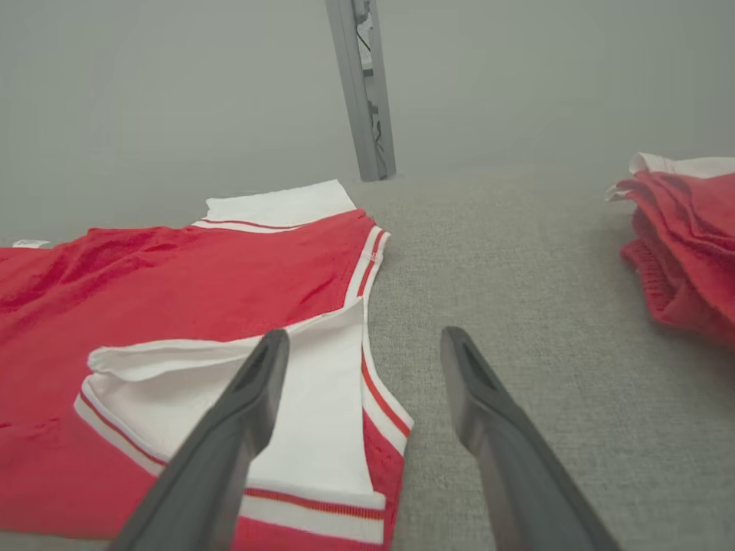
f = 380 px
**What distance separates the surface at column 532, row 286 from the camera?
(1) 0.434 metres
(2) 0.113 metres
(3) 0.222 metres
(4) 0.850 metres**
3

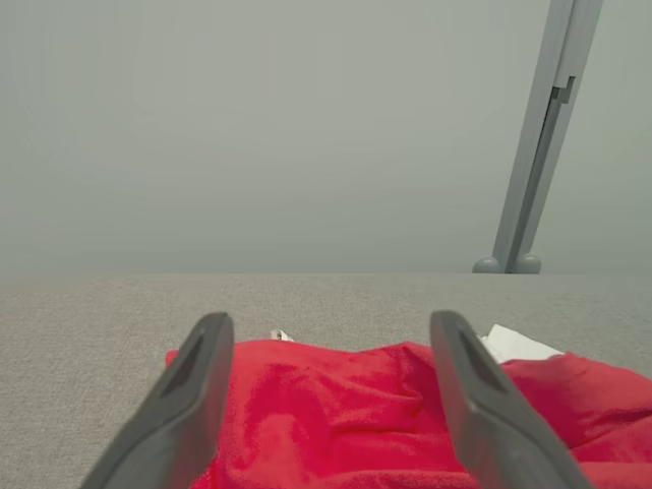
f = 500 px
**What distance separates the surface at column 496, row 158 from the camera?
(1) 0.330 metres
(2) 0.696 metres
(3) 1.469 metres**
2

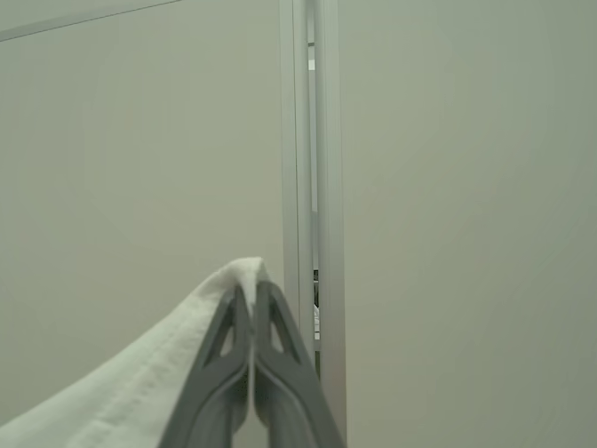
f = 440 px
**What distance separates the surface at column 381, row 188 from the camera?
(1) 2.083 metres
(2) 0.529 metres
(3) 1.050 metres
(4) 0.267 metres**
2

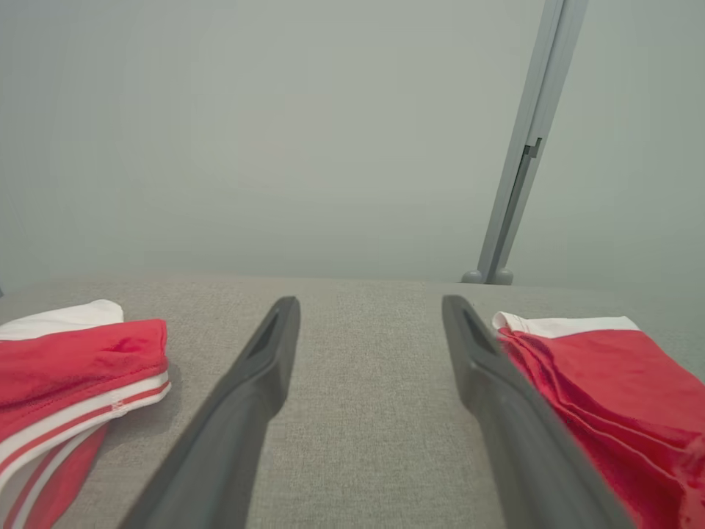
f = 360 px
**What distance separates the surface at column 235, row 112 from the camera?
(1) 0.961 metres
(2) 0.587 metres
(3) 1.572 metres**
2

